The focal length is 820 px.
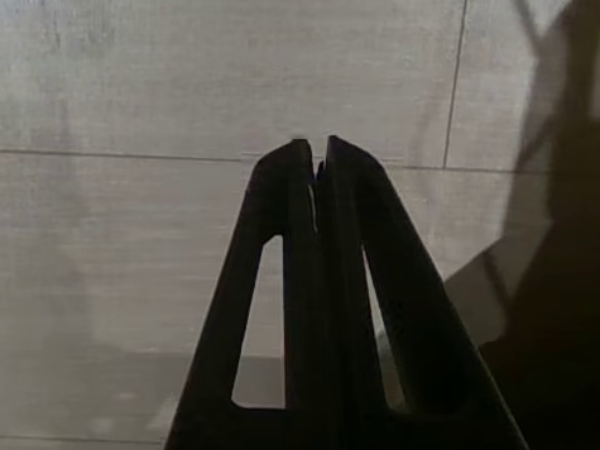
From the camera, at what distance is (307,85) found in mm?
453

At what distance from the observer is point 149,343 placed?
1.675 feet

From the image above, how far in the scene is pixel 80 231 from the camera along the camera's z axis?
479 millimetres

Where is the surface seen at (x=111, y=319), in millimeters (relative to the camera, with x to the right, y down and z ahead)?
(-116, 57, 503)

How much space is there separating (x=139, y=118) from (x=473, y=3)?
7.50 inches

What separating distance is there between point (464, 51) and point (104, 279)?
246 millimetres

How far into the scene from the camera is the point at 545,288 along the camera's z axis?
50.9 centimetres

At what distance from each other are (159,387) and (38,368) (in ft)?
0.254

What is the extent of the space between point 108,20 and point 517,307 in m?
0.295

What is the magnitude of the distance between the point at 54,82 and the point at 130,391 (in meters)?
0.202

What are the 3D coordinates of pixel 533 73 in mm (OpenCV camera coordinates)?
(127, -83, 457)

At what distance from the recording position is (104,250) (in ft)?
1.589

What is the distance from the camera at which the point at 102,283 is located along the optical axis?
493 mm

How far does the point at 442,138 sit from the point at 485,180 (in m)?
0.036

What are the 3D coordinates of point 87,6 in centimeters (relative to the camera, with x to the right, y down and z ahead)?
(-11.3, -11.7, 42.9)

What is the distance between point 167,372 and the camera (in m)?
0.520

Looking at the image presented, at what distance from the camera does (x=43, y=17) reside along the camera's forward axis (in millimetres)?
430

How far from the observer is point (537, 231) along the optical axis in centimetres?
49.4
